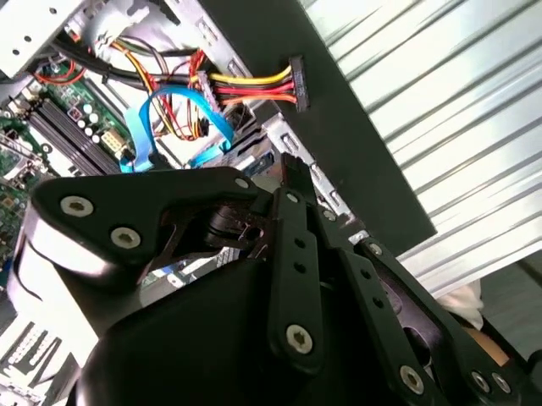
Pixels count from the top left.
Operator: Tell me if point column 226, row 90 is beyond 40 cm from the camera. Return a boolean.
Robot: false
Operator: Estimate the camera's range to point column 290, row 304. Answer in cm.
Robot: around 7.1 cm
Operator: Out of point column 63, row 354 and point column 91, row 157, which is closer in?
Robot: point column 91, row 157
